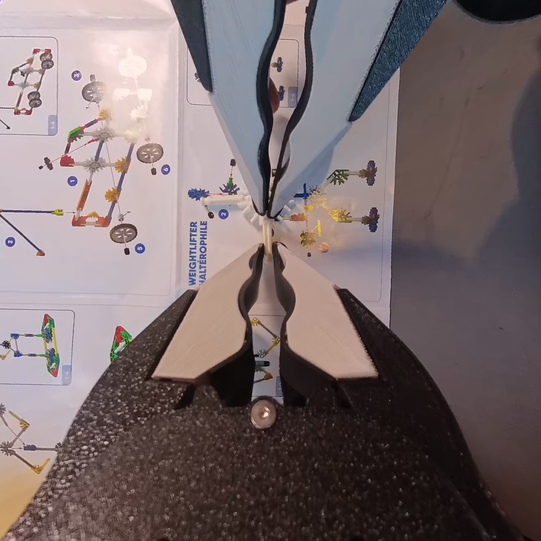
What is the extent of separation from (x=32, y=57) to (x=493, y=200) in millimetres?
324

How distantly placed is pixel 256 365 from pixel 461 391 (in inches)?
5.47

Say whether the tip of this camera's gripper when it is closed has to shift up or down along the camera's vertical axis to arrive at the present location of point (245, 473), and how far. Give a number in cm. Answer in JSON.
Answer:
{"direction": "down", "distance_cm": 5.3}

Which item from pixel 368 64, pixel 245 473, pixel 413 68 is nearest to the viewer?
pixel 245 473

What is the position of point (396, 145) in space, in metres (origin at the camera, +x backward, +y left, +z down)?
(-0.152, -0.084, -0.084)

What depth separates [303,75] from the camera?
152mm

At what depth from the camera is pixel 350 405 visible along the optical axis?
5.8 centimetres

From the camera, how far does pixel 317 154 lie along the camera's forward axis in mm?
103

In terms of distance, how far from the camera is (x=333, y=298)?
92mm

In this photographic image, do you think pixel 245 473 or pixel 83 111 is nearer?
pixel 245 473

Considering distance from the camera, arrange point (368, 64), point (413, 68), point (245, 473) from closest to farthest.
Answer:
point (245, 473) < point (368, 64) < point (413, 68)

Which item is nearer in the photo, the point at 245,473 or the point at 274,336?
the point at 245,473

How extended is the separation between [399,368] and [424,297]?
109 millimetres

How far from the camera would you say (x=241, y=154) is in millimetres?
107

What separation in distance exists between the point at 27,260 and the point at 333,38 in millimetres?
215

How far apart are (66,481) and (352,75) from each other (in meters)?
0.14

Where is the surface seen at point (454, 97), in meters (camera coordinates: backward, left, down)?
(-0.150, -0.122, -0.114)

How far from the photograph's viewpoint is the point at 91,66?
0.502ft

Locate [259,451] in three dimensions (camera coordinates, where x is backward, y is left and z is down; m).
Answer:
(-0.046, 0.002, 0.037)

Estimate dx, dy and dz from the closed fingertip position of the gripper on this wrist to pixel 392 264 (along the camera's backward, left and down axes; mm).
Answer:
(0, -82, 10)

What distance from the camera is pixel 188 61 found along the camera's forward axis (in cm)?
15.3

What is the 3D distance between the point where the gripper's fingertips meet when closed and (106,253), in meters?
0.11

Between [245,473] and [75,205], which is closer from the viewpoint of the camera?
[245,473]

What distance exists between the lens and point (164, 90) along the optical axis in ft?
0.50

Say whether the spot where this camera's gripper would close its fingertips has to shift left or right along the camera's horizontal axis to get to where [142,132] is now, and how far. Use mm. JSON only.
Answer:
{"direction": "left", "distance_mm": 87}

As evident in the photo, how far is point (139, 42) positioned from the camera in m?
0.15

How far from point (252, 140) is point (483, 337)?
0.19 m
